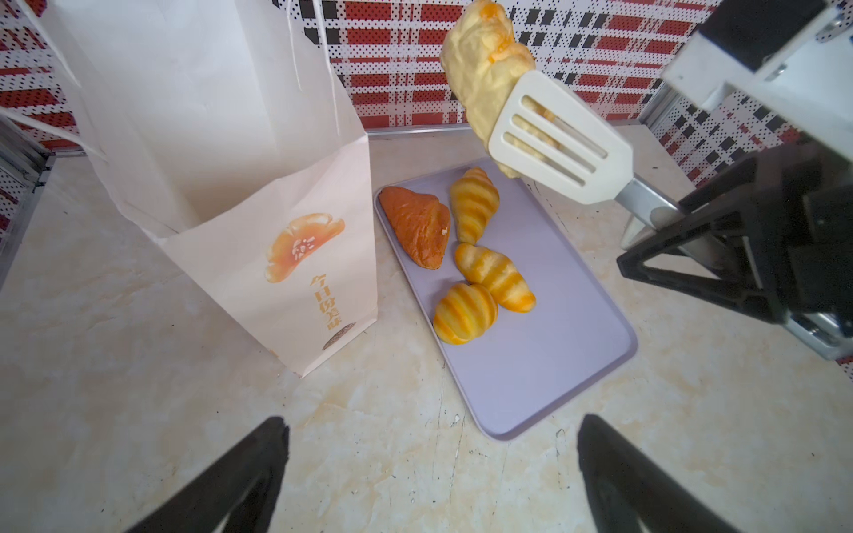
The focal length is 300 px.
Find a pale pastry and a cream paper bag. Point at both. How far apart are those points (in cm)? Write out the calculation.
Pale pastry: pixel (487, 267), depth ≈ 41.7 cm
Cream paper bag: pixel (214, 113), depth ≈ 28.9 cm
Offset in the image plane ≈ 31.8 cm
Depth offset = 41.7 − 28.9 = 12.8 cm
Straight-line distance = √(offset in the image plane² + depth offset²) = √(31.8² + 12.8²) = 34.3 cm
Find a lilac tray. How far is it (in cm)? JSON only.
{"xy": [546, 352], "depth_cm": 40.5}
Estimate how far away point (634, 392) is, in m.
0.40
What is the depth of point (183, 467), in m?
0.30
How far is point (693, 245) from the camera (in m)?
0.17
